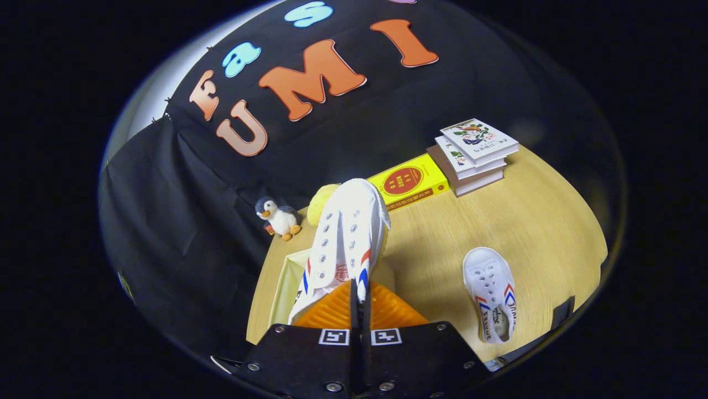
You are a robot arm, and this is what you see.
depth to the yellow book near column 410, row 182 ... 528 mm
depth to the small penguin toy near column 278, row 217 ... 709 mm
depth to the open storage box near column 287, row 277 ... 345 mm
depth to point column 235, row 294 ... 757 mm
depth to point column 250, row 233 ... 1046 mm
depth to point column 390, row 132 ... 680 mm
